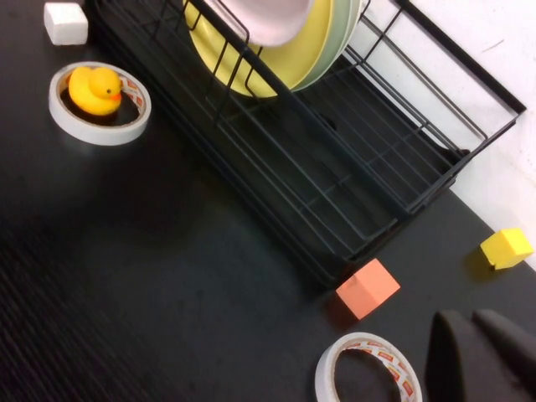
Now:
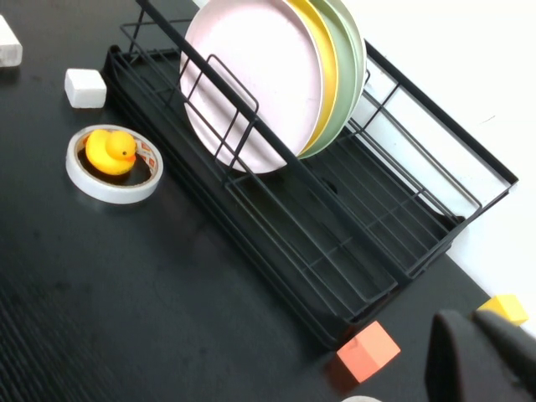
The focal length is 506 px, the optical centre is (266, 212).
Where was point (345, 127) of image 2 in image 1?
[344, 57]
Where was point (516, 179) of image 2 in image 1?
[524, 108]
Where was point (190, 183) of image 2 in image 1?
[181, 123]
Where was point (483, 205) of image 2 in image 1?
[489, 137]
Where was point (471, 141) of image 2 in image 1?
[477, 68]
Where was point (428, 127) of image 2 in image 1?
[432, 55]
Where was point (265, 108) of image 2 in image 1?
[257, 38]
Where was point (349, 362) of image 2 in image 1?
[348, 299]
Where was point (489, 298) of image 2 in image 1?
[493, 233]
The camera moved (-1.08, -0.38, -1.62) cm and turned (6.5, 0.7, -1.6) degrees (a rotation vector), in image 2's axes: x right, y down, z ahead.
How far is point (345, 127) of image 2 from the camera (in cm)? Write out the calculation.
In image 1: (344, 57)
Lens distortion: small
Corrected for the turn = (344, 57) rotated by (-6.5, -0.7, 1.6) degrees = (339, 120)
Parallax in y = 120 - 127 = -7 px, too small to triangulate
Depth by eye ≈ 75.6 cm
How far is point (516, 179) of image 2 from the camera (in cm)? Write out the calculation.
In image 1: (524, 108)
Lens distortion: small
Corrected for the turn = (524, 108) rotated by (-6.5, -0.7, 1.6) degrees = (514, 174)
Parallax in y = 174 - 179 = -5 px, too small to triangulate
Depth by eye ≈ 62.7 cm
